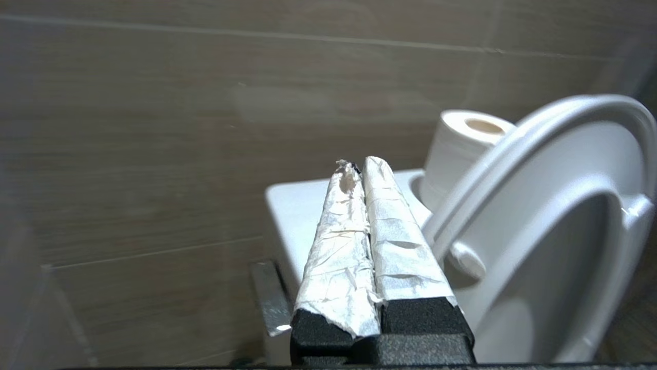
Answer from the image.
the spot at pixel (643, 167) depth: 30 cm
paper roll (x, y): (462, 149)
